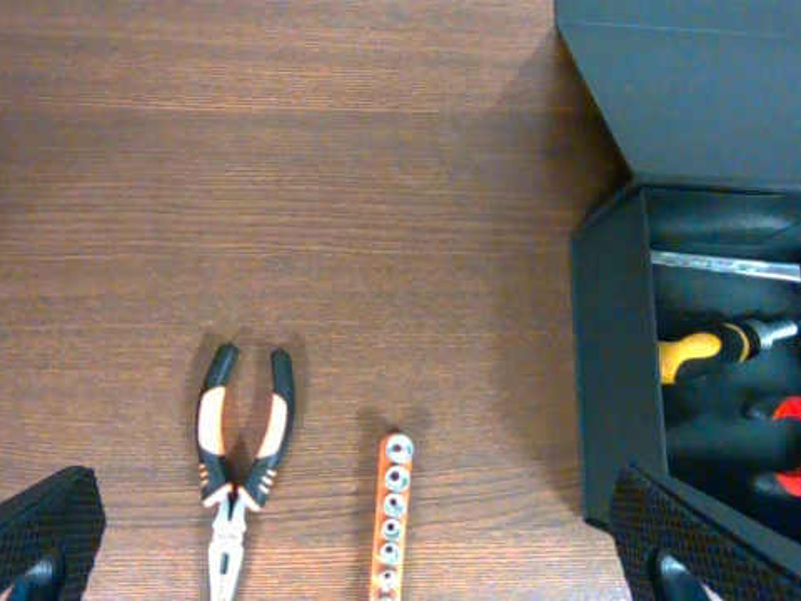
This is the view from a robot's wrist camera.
Is the pliers @ x=234, y=498 less or more of a hazard to an arm working on the right side of the view than to one on the left?
less
If a bug swapped left and right in a detector, which object would it wrongly call the right one, the socket strip @ x=397, y=448 or the pliers @ x=234, y=498?
the pliers
